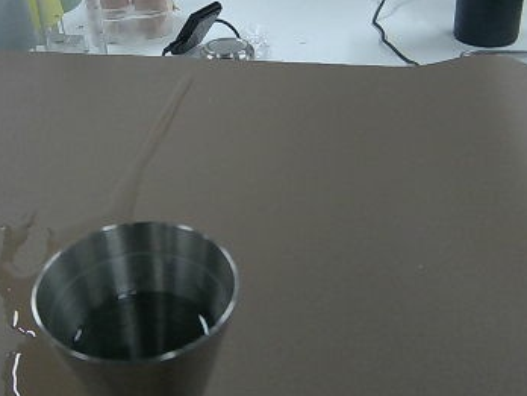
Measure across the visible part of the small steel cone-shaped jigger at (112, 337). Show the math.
True span ≈ 4.7 cm
Endpoints: (33, 314), (210, 367)
Span in pixels = sqrt((210 - 33)^2 + (367 - 314)^2) = 185 px
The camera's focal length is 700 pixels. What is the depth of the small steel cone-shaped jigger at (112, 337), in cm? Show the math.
Depth = focal length * true span / span in pixels = 700 * 4.7 / 185 = 17.8 cm
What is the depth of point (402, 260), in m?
0.335
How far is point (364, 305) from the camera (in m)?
0.311
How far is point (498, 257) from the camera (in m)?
0.332
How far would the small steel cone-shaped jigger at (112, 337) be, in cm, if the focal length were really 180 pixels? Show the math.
Depth = focal length * true span / span in pixels = 180 * 4.7 / 185 = 4.6 cm
